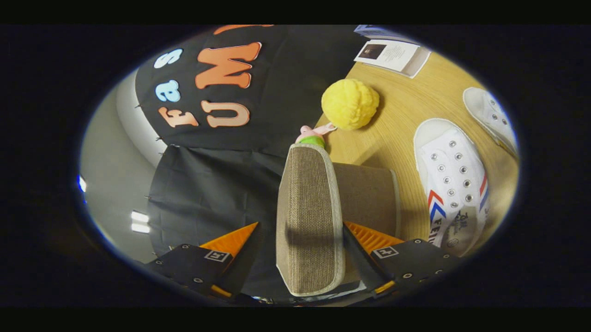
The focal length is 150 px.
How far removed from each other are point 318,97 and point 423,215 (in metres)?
0.74

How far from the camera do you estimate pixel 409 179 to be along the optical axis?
0.570 ft

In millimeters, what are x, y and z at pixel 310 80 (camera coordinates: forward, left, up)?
(582, -50, 486)

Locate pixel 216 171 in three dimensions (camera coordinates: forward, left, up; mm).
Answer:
(1024, 631, 2)

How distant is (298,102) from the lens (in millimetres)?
714

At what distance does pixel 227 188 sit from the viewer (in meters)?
1.02

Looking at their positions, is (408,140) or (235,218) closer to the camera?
(408,140)

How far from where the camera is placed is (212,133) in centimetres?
90.5

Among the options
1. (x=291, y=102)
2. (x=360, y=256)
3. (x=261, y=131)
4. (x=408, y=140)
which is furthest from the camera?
(x=261, y=131)

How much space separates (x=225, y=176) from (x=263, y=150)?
378 millimetres

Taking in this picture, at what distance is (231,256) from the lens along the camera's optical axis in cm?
7.3

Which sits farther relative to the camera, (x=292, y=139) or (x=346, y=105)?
(x=292, y=139)

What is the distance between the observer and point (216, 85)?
57.0 centimetres

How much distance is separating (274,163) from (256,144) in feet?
0.73

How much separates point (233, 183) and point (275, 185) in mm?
325

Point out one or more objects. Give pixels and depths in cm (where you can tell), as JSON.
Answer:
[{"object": "storage box lid", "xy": [310, 221]}, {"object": "small pink-and-green toy", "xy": [313, 137], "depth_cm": 51.9}, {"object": "wooden table", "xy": [396, 120], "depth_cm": 21.0}, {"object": "yellow plush ball", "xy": [350, 103], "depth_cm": 24.7}]

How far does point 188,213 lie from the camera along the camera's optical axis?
82.5 centimetres

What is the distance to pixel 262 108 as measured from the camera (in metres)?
0.75
